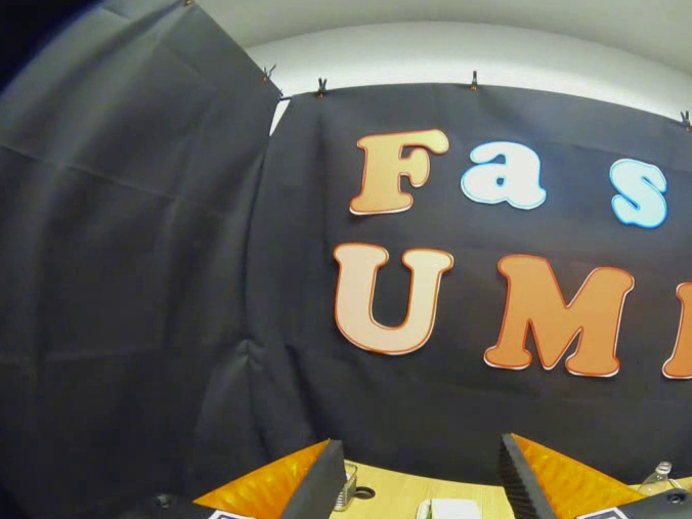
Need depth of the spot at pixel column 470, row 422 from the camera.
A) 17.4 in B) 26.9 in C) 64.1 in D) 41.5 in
B
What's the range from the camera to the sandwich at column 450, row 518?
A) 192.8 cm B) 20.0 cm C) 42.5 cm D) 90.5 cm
C
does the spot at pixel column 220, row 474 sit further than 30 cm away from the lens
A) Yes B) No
A
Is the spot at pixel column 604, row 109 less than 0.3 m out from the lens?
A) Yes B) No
B
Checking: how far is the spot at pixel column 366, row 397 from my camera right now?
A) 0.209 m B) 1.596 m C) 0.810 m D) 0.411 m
C
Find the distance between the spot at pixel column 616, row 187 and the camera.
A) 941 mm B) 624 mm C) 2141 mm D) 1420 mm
B
